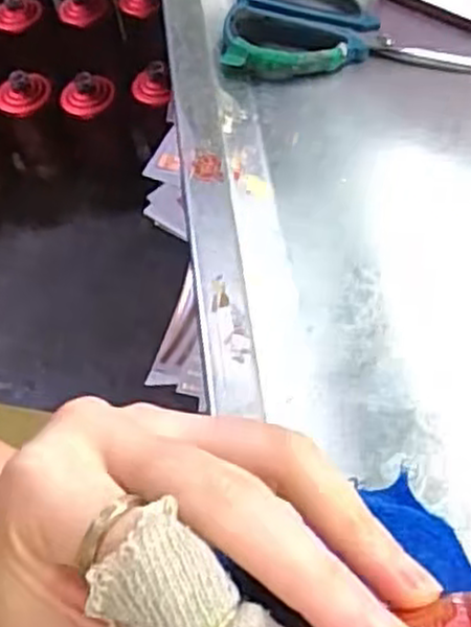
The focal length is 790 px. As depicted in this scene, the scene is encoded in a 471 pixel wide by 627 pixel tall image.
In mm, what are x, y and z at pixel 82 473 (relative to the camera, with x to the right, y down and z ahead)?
(-38, 39, 203)

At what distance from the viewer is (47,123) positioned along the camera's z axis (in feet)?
3.791

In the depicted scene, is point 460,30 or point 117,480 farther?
point 460,30

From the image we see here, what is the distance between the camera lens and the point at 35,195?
3.931 feet

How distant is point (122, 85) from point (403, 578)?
103.4 cm

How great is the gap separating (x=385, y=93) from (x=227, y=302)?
173 mm

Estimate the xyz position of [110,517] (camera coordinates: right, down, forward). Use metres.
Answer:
(-0.029, 0.048, 0.193)

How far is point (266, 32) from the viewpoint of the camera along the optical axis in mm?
460

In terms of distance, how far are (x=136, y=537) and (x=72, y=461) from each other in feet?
0.113

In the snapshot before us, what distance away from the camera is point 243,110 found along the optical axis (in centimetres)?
43.8

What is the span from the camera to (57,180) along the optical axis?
1190 millimetres

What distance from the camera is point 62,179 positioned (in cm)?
119.1

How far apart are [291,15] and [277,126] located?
8.6 cm

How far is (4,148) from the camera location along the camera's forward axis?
1173 mm

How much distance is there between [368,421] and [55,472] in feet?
0.543

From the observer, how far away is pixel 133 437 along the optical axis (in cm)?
21.1

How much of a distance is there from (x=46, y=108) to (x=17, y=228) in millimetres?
189

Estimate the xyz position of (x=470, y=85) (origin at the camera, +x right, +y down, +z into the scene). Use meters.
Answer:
(0.138, -0.135, 0.444)

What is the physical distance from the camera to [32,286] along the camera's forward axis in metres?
1.203
